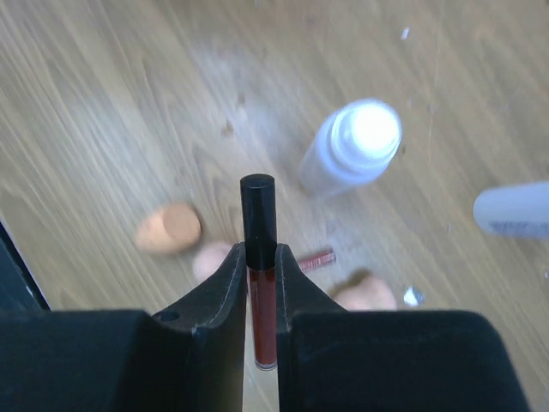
- Can u tell how long the black cap is
- 39 mm
- Depth of the white bottle at pixel (353,148) from the viewer?
- 155 mm
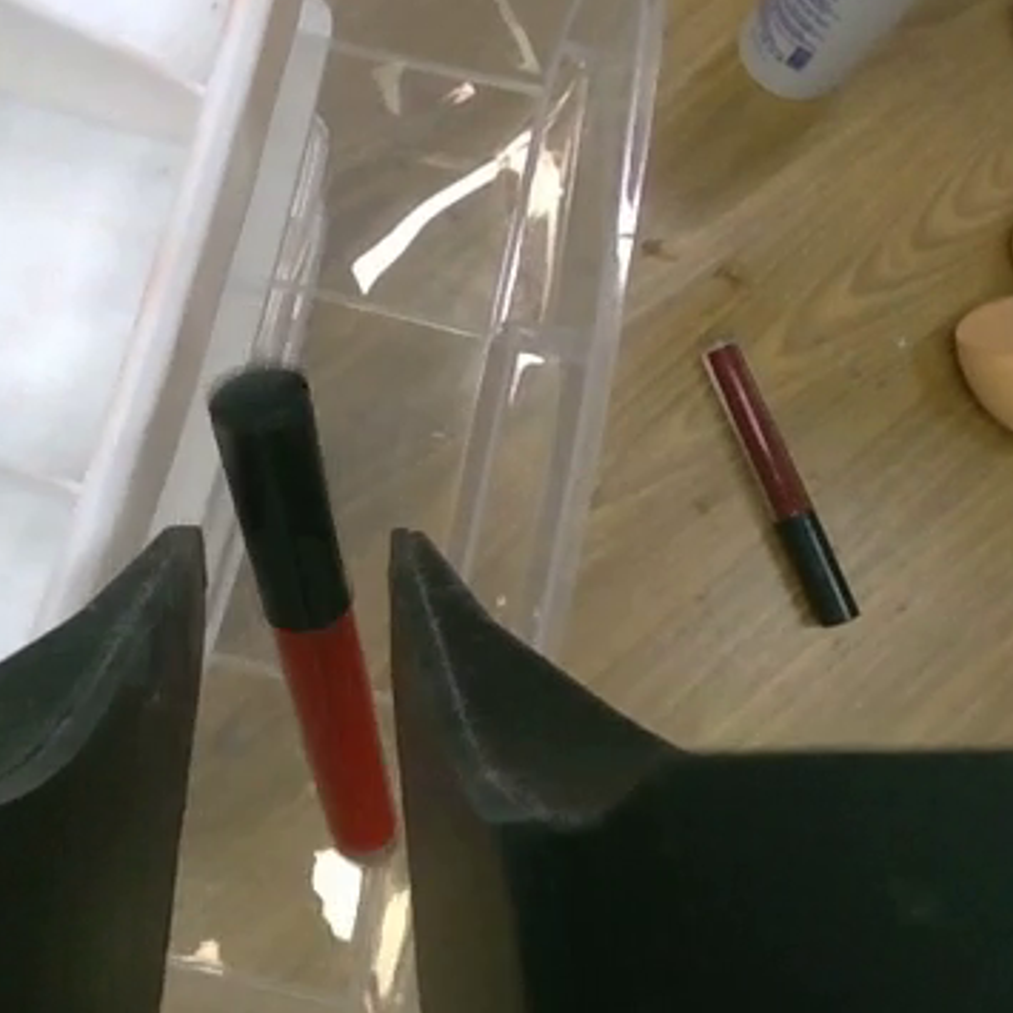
- Depth of the black cap at pixel (263,420) from the viewer?
- 123 mm
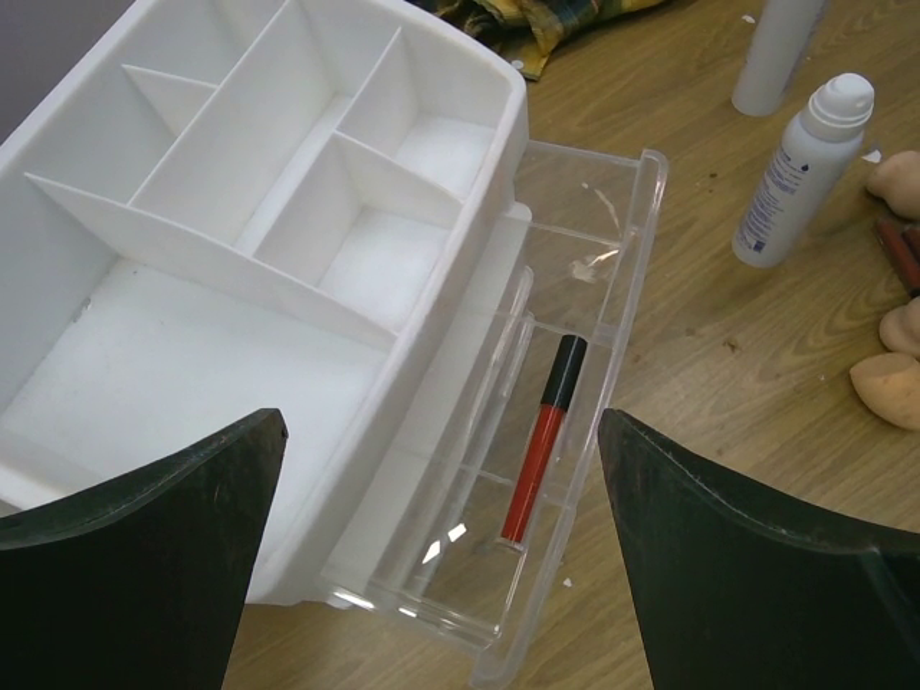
- Depth of the black cap from the viewer?
- 264 mm
